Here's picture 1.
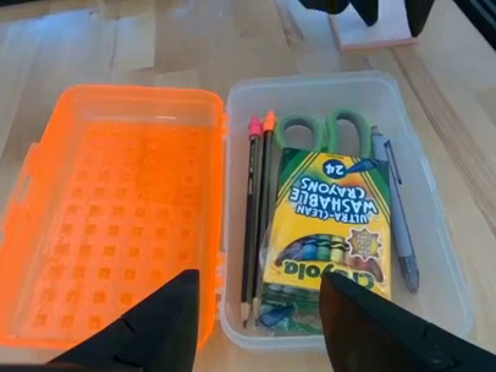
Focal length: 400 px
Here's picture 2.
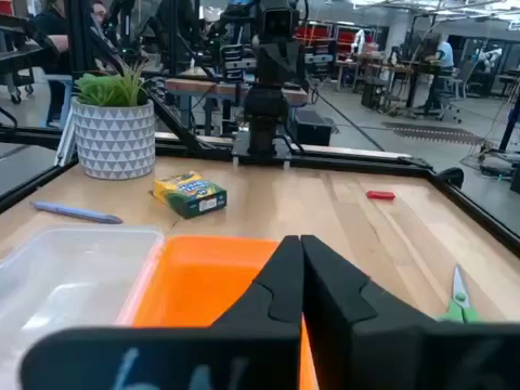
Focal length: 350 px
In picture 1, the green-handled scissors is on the right.
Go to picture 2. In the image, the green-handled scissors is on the right.
